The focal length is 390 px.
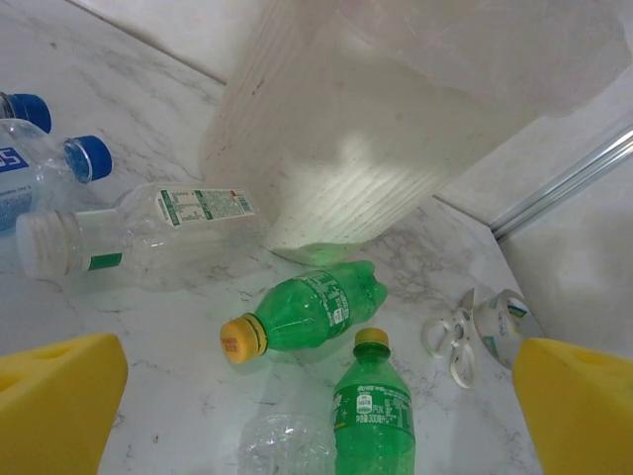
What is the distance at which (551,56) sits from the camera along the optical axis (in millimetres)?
209

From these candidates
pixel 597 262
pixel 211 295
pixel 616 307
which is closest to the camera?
pixel 211 295

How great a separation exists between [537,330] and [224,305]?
46.2cm

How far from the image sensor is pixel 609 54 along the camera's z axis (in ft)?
0.741

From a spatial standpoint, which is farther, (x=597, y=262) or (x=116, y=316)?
(x=597, y=262)

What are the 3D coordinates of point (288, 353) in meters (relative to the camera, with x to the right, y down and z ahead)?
(-0.023, 0.099, 0.325)

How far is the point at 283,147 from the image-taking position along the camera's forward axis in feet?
1.007

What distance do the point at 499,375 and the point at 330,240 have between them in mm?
313

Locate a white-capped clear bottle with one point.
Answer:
[139,233]

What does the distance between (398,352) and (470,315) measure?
179 mm

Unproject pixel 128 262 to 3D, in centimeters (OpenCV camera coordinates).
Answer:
(-12.4, 1.8, 25.5)

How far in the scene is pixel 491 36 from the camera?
0.186 m

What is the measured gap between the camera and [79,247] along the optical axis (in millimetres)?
229

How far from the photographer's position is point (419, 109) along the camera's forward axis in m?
0.254

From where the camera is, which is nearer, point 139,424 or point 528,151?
point 139,424

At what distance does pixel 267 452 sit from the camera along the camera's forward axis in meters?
0.266

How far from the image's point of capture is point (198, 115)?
17.54 inches

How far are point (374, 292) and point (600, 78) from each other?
0.223 meters
